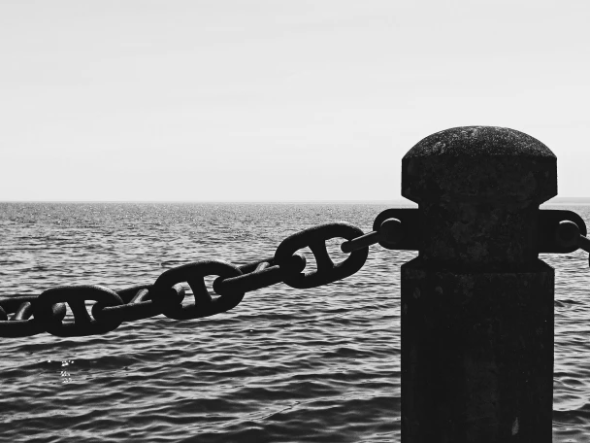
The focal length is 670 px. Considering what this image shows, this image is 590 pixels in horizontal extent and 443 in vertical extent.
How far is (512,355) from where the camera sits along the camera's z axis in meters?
1.54

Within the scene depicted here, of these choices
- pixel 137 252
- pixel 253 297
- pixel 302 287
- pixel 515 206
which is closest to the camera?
pixel 515 206

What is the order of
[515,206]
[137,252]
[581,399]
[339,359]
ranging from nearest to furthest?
[515,206] → [581,399] → [339,359] → [137,252]

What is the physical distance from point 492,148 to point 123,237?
44.9 meters

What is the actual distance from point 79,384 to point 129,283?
10.5 meters

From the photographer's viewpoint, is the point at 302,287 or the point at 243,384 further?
the point at 243,384

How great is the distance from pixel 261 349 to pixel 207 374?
1516 mm

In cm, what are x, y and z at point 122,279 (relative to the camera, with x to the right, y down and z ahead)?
(-486, 164, 1943)

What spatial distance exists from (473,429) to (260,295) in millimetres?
14272

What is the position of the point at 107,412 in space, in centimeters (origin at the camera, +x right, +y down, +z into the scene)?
(-195, 199, 716)

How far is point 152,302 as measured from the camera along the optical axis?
2137 millimetres

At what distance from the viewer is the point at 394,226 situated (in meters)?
1.68

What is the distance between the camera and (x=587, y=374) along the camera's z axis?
8.27m

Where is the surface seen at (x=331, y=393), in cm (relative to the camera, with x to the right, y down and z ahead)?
(42, 196, 766)

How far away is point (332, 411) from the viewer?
7044 millimetres

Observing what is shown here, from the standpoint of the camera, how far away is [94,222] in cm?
7633

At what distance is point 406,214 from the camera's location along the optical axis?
5.53 ft

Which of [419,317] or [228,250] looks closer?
[419,317]

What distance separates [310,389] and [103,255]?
22823 millimetres

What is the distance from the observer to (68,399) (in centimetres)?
762

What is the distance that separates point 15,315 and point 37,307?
97 millimetres

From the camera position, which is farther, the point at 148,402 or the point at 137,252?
the point at 137,252

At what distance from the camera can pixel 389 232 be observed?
5.50 feet
